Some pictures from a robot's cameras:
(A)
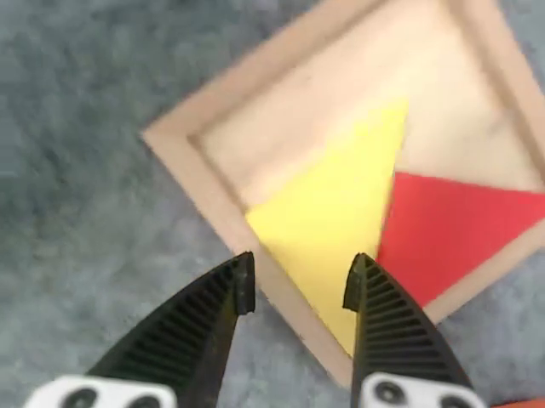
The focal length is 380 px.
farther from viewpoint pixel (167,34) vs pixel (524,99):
pixel (524,99)
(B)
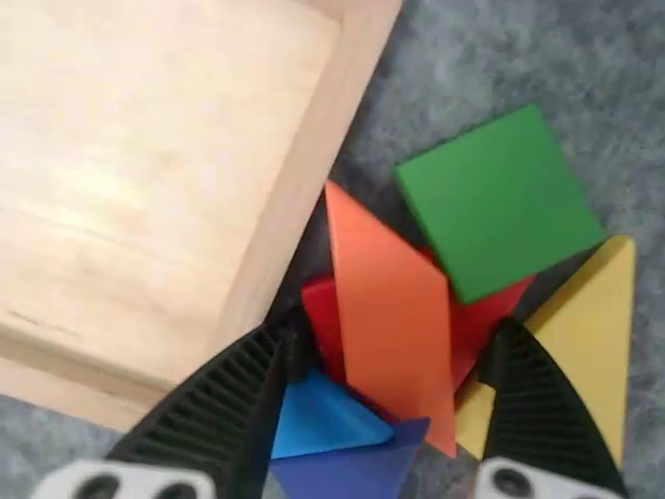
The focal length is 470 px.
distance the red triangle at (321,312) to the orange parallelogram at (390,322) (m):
0.017
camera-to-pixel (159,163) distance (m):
0.111
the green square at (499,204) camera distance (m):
0.106
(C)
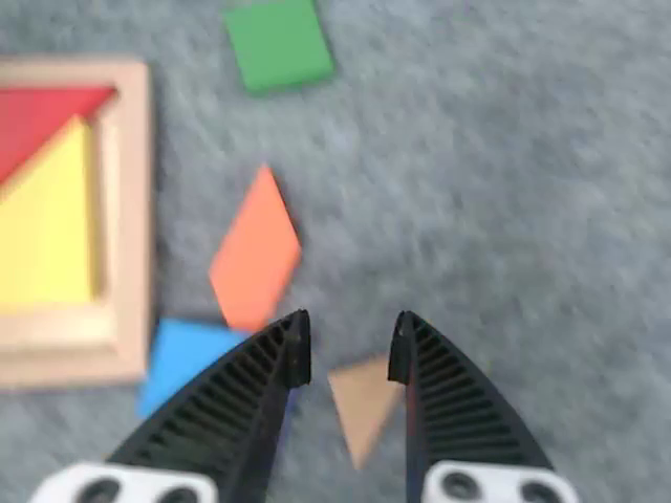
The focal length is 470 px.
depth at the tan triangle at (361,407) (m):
0.170
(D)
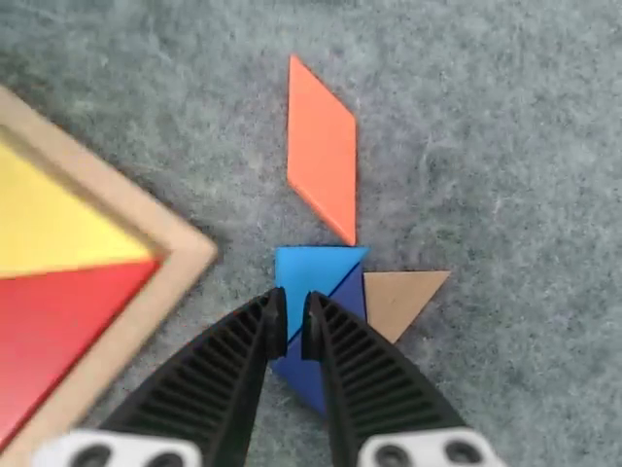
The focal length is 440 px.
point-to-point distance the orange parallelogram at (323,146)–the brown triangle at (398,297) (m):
0.063
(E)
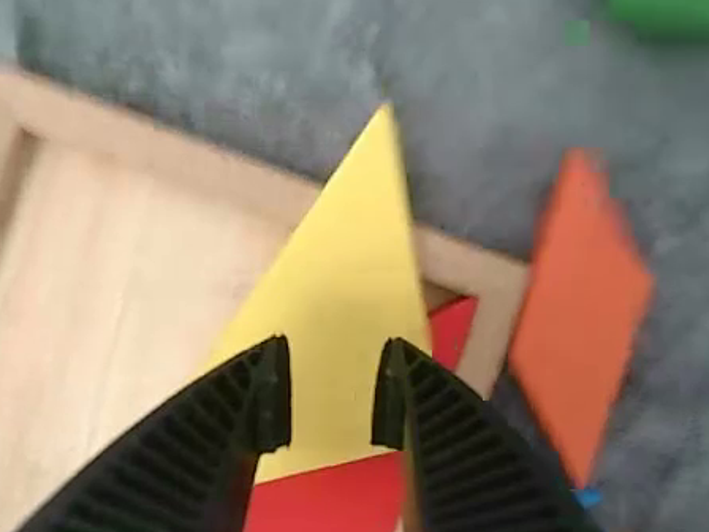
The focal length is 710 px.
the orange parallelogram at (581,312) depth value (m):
0.162
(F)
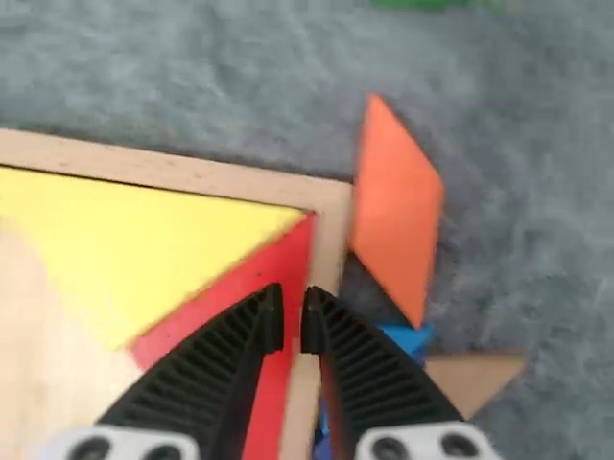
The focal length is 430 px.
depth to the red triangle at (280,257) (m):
0.134
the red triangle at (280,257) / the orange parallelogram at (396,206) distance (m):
0.040
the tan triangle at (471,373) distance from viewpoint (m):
0.141
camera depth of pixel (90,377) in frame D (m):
0.140
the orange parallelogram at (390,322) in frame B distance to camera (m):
0.110
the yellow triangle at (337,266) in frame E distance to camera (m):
0.153
